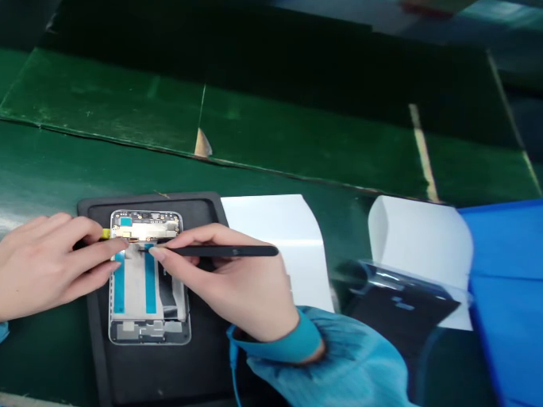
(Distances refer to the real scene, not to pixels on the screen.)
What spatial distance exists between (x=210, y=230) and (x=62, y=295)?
0.453 ft

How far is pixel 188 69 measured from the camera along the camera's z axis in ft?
1.160

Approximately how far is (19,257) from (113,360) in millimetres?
157

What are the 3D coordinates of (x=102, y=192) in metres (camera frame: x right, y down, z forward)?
(-0.157, -0.014, 0.243)

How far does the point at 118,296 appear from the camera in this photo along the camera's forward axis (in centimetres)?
21.5

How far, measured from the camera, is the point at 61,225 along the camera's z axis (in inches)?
5.92

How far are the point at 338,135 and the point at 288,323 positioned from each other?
330 millimetres

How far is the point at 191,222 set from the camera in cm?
28.3

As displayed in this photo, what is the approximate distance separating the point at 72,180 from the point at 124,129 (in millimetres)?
105

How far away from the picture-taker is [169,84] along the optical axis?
0.331m

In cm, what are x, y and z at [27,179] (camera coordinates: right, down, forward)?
(-22.7, -3.3, 19.2)

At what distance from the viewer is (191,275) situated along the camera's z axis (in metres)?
0.212

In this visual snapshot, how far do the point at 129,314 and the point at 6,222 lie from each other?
0.563 feet

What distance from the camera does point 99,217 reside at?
0.737ft

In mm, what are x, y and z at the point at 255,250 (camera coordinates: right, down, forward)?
(-8, 45, 219)

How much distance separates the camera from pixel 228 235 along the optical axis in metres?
0.228

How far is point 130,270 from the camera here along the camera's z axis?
23.0cm

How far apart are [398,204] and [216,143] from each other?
230 mm
